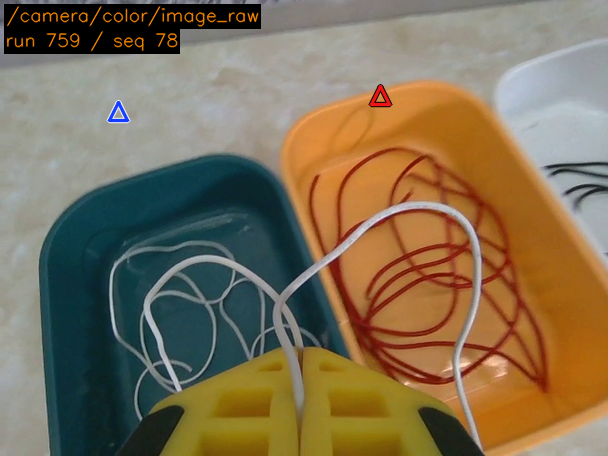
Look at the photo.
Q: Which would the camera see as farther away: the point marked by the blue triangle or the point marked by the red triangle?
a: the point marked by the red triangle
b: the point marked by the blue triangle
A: b: the point marked by the blue triangle
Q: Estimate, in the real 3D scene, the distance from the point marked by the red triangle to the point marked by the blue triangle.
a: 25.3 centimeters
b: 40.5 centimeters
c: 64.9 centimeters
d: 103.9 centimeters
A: a: 25.3 centimeters
